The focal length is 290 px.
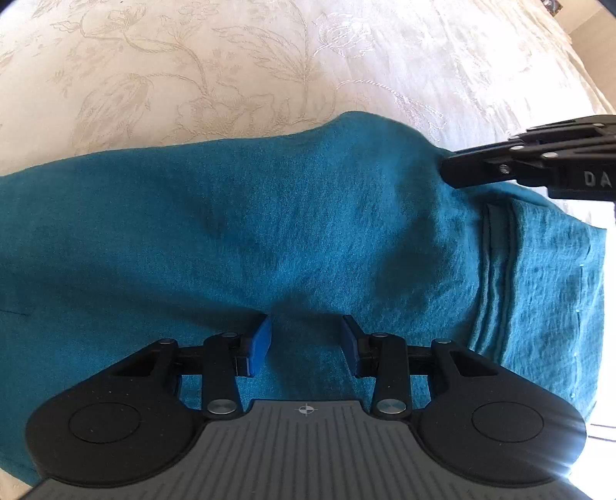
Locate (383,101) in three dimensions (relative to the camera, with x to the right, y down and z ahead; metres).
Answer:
(0.056, -0.111, 0.176)

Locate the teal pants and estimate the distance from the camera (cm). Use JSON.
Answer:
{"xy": [293, 231], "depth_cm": 12.4}

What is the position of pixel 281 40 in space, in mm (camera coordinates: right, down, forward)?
(-16, -157, 162)

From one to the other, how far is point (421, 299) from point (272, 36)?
0.660ft

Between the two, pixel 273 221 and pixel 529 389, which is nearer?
pixel 529 389

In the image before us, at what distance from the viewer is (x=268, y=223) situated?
12.1 cm

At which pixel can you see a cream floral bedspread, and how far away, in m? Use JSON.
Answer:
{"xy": [231, 69], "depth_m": 0.151}

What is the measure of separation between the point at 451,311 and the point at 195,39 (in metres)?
0.242

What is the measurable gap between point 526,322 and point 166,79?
29.8 centimetres

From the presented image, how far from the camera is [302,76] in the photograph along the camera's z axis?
0.162 metres

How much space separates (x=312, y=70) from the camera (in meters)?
0.165

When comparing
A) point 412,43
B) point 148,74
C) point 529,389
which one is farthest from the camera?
point 412,43

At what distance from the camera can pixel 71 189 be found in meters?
0.104

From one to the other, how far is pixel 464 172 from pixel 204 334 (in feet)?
0.527

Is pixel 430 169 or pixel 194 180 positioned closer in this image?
pixel 194 180

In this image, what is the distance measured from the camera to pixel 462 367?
0.079 m

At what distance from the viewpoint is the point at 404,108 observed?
180 millimetres

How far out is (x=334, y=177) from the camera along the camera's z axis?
0.128 m

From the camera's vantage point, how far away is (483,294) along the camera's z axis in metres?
0.145
